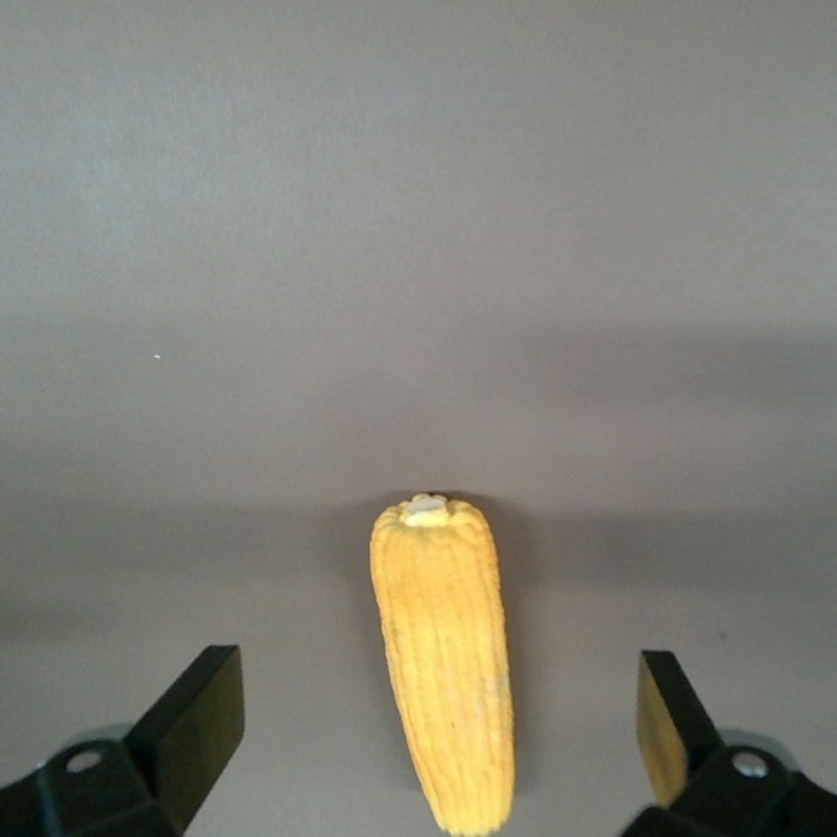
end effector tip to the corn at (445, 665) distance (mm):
105
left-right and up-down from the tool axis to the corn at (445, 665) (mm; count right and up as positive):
[-6, -46]
